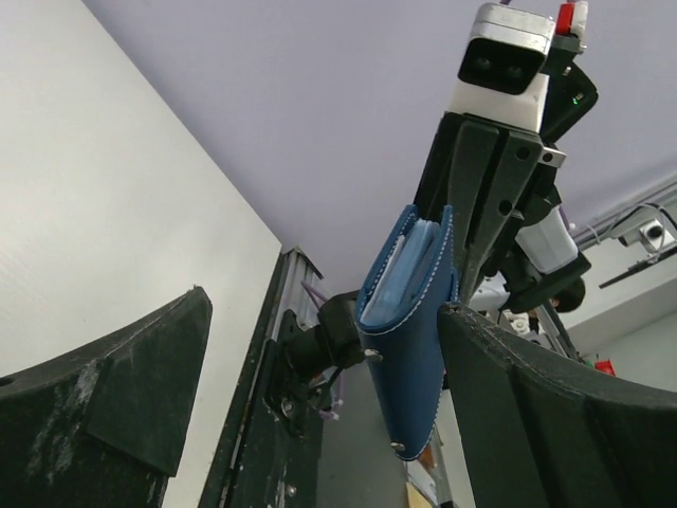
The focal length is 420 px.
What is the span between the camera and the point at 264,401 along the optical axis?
504 mm

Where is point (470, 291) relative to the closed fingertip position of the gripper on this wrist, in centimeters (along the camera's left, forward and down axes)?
(-7.9, 8.4, 0.0)

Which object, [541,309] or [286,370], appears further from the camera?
[541,309]

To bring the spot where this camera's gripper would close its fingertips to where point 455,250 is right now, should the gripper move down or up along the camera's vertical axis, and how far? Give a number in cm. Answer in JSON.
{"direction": "up", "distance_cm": 2.4}

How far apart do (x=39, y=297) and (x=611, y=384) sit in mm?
380

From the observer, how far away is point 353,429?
26.26 inches

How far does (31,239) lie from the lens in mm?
343

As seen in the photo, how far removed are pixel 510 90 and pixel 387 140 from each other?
0.53 m

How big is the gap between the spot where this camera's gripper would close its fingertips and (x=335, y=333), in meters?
0.40

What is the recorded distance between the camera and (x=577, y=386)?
0.07 meters

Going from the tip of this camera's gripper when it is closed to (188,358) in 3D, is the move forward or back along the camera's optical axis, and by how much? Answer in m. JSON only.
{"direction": "back", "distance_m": 0.020}

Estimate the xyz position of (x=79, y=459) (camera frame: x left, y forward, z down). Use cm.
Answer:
(4.9, 7.6, 3.7)

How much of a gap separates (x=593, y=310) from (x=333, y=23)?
8.580 ft

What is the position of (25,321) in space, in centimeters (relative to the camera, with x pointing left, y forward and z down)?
(23.4, 30.4, 4.6)

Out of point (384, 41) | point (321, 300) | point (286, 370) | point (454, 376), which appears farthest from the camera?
point (321, 300)

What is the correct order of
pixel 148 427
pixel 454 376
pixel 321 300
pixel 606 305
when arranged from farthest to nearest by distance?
pixel 606 305 → pixel 321 300 → pixel 454 376 → pixel 148 427

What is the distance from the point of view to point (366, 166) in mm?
785

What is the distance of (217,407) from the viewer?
430 mm

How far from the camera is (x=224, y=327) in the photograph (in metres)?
0.52

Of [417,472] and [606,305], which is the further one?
[606,305]

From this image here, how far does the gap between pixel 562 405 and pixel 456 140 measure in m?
0.21

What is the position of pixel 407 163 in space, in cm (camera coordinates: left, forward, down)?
(-12.5, 78.1, -18.0)

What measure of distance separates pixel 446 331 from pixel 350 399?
61.4 cm

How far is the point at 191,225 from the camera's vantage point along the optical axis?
571 mm

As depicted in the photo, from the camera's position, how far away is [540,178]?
0.27 m

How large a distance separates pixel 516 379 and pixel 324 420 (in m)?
0.56
